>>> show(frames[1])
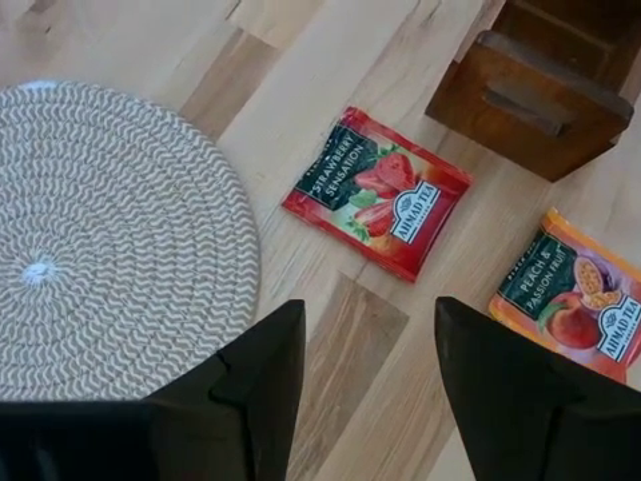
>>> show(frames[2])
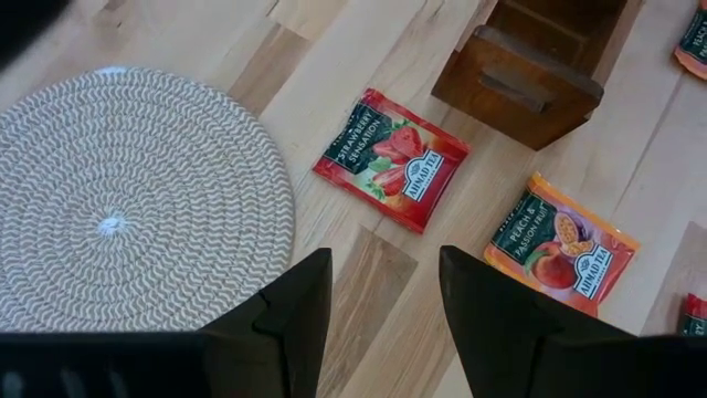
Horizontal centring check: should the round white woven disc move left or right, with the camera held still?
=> right
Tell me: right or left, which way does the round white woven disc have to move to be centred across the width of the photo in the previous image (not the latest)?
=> right
